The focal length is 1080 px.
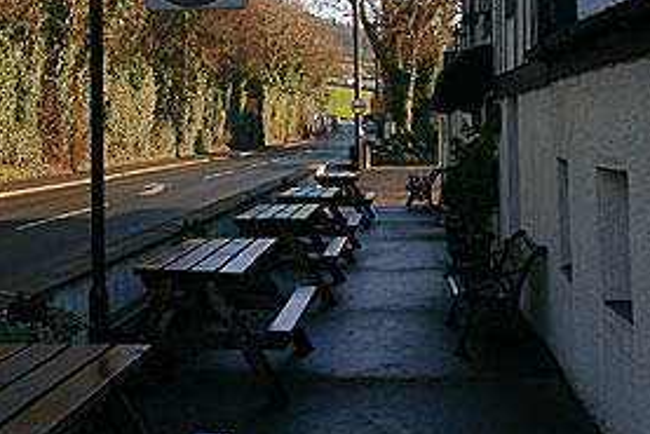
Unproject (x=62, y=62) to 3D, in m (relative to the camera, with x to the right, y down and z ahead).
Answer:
(-8.71, -5.12, 35.07)

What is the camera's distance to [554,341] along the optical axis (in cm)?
834

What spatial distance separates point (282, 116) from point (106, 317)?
217 feet

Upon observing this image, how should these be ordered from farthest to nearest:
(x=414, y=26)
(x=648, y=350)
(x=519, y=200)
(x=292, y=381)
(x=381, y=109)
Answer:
(x=414, y=26) > (x=381, y=109) > (x=519, y=200) > (x=292, y=381) > (x=648, y=350)

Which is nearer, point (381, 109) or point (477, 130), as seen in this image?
point (477, 130)

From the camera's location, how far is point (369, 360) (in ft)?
27.9

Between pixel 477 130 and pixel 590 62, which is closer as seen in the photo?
pixel 590 62

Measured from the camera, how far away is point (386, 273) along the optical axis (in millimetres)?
13582

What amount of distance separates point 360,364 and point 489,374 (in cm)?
97

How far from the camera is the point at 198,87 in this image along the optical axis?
5300cm

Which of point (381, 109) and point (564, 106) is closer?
point (564, 106)

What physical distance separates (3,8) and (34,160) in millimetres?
4814

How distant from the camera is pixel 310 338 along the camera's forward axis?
933 centimetres

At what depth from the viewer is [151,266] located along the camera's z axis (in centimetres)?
744

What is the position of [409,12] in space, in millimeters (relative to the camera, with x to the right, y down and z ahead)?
(3815, -9263, 48751)

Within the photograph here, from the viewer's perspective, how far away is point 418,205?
2428cm

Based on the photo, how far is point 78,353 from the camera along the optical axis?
185 inches

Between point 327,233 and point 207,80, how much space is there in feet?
136

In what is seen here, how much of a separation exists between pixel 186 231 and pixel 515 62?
3680mm

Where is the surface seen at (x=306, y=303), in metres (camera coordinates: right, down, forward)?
(-0.15, 0.66, 8.39)

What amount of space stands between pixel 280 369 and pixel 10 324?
8.61ft

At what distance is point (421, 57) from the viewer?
49595 mm

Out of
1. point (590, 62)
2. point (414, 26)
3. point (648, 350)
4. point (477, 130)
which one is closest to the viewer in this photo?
point (648, 350)
